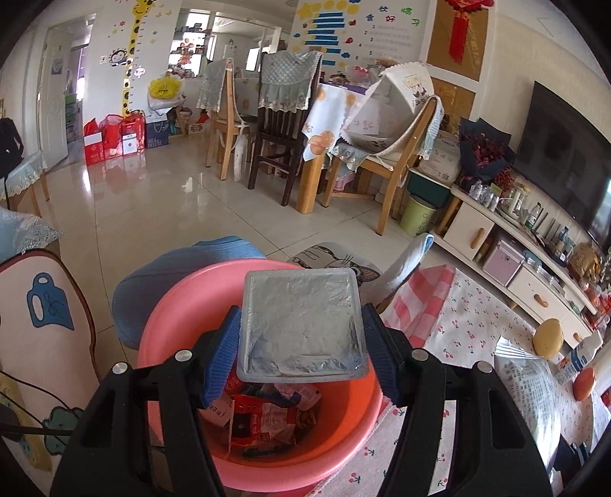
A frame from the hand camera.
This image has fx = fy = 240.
<question>i need the depth for the spot at (356, 326)
Reply in plain English.</question>
<answer>Estimated at 11 centimetres.</answer>
<question>When you look at this photo, can you tell me which of the two, the spot at (200, 155) or the spot at (301, 116), is positioned farther away from the camera that took it? Reply in plain English.</question>
<answer>It's the spot at (200, 155).</answer>
<question>Can you tell if the spot at (223, 98) is more than 300 centimetres away from the camera? (Y/N)</question>
<answer>N</answer>
